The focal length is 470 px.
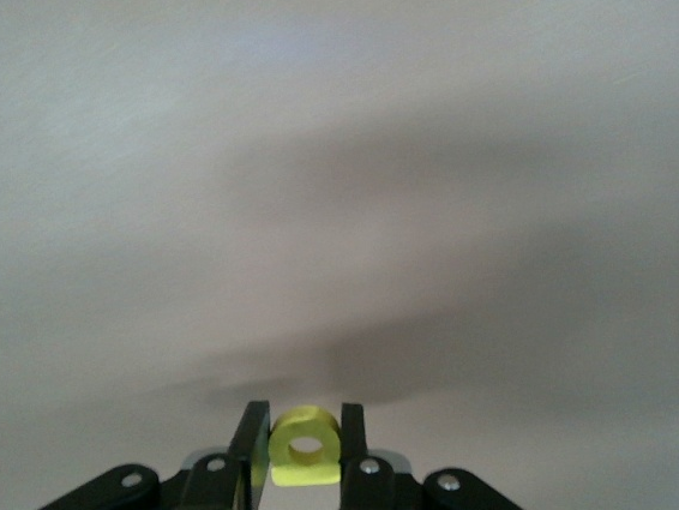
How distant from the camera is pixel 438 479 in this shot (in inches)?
4.31

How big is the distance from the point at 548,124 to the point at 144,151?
0.499 feet

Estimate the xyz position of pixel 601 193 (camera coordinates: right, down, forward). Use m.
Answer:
(0.103, -0.024, 0.182)

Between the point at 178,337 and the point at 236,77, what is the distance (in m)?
0.106

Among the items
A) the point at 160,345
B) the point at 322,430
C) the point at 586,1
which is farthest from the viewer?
the point at 160,345

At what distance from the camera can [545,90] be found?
6.75 inches

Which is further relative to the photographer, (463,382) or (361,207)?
(463,382)

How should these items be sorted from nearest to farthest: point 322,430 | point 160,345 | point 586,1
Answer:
point 322,430
point 586,1
point 160,345

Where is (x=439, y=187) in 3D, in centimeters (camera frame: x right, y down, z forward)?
(3.9, -2.6, 18.0)

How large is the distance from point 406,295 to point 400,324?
1.3 cm

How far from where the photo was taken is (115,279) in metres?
0.186

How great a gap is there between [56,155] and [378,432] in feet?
0.570

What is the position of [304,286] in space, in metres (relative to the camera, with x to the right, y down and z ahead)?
(-0.014, 0.013, 0.189)

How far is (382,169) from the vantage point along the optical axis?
0.177 metres

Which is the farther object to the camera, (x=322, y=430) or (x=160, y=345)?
(x=160, y=345)

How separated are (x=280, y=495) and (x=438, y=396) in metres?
0.088

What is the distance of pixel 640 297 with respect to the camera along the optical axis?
19.4cm

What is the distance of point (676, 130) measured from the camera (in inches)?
6.95

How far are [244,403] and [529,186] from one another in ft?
0.489

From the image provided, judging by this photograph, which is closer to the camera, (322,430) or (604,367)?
(322,430)

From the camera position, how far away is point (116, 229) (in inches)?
7.11

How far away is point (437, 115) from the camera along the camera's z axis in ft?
0.567

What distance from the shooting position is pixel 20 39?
163mm
